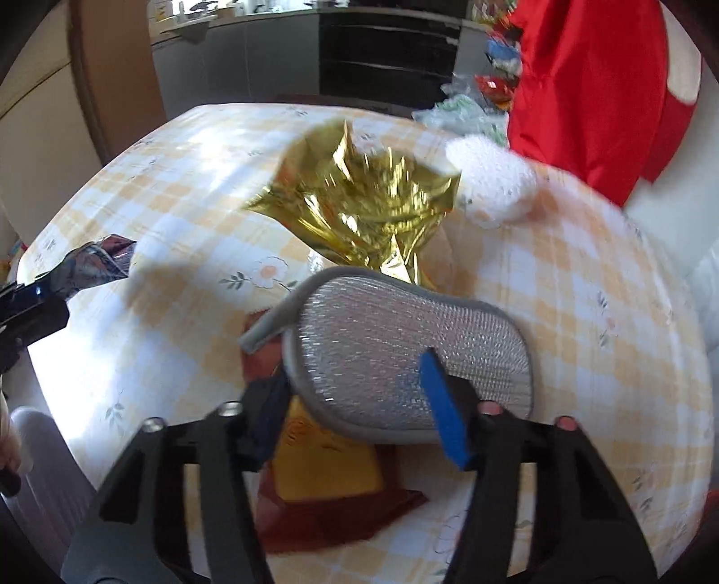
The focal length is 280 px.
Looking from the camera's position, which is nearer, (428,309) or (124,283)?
(428,309)

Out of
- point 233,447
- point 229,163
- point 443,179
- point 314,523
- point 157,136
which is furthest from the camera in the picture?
point 157,136

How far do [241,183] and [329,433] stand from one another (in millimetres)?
268

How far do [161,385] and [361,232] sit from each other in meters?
0.177

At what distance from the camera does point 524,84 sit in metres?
0.421

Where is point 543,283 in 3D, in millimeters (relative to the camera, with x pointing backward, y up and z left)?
(-210, 4, -164)

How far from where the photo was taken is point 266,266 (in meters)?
0.205

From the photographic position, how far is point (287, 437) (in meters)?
0.107

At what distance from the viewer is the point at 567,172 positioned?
33.6cm

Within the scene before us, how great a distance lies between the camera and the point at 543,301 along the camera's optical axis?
199mm

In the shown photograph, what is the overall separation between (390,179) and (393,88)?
5.806 ft

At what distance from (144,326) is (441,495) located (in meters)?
0.238

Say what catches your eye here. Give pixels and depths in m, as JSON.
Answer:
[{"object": "crumpled gold foil wrapper", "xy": [360, 211], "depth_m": 0.192}, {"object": "dark red snack wrapper", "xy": [324, 508], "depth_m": 0.089}]

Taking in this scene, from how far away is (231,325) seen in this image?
0.175 m

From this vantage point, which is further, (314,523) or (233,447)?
(314,523)

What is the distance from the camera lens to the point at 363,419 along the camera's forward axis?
0.108 metres

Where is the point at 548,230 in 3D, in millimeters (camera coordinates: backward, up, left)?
(-255, 64, -213)

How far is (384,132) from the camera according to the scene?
1.175 ft
